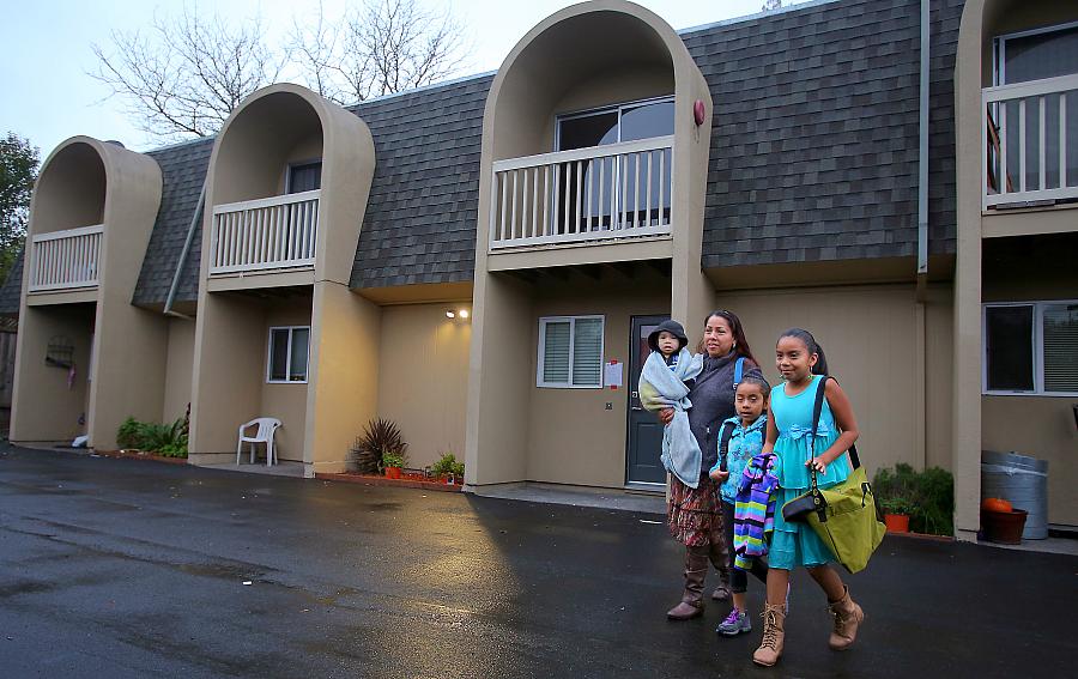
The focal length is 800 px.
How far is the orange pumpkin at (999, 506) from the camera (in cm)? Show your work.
Endpoints: (981, 503), (1013, 507)
Actual size: about 29.1 cm
Apparent size = sqrt((1013 - 981)^2 + (507 - 503)^2) = 32 px
Distance from the camera = focal length * actual size / apparent size = 800 * 29.1 / 32 = 727.5 cm
